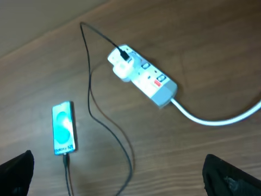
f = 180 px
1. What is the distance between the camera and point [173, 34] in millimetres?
476 mm.
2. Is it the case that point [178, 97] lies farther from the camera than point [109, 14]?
No.
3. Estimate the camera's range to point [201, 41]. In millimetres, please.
445 mm.
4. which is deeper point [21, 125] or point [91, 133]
Point [21, 125].
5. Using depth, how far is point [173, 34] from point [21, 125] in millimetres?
540 mm.
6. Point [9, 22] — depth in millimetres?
582 mm.
